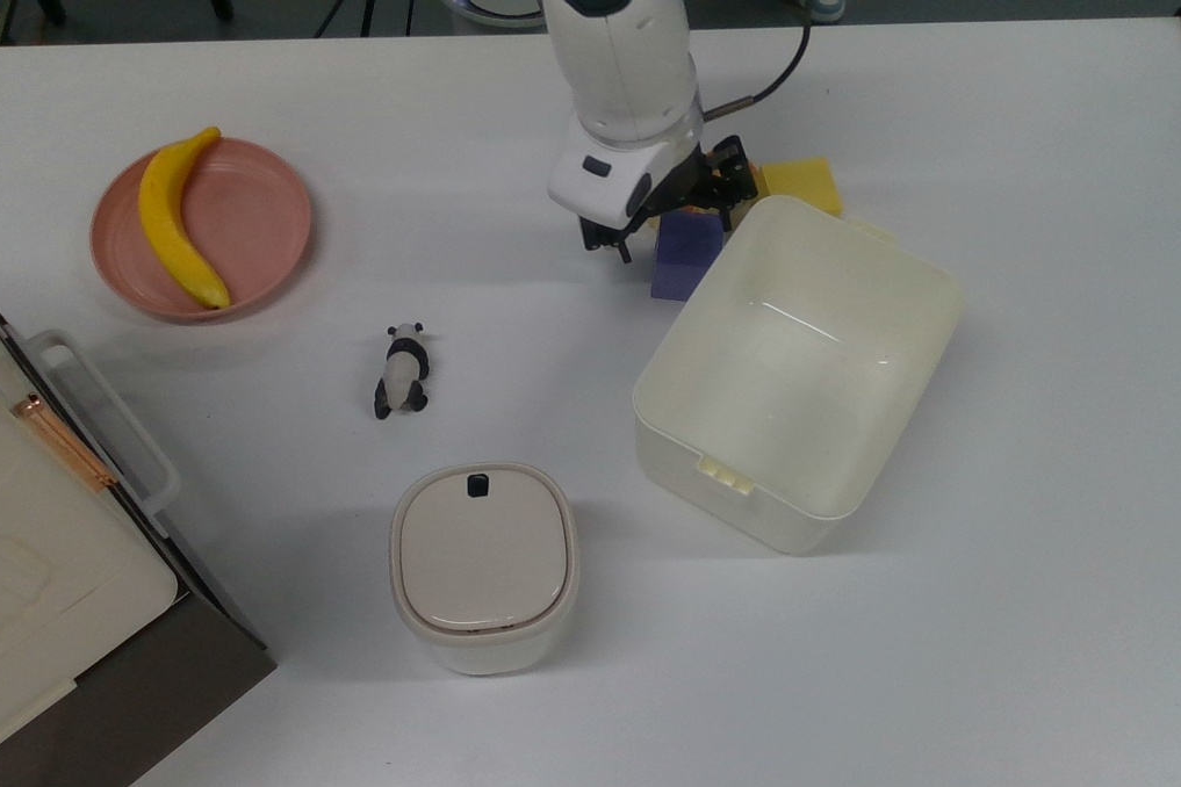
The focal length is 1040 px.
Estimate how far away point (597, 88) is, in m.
0.668
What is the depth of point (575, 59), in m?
0.649
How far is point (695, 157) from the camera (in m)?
0.782
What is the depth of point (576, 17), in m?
0.616
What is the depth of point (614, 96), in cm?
67.0
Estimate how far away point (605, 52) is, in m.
0.633
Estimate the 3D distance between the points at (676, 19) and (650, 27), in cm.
2.6
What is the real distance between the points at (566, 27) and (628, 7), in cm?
4.2
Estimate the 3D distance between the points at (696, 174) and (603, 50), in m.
0.187
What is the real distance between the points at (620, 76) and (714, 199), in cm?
22.2
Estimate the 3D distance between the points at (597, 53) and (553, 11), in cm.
3.6
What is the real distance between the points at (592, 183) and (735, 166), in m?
0.153
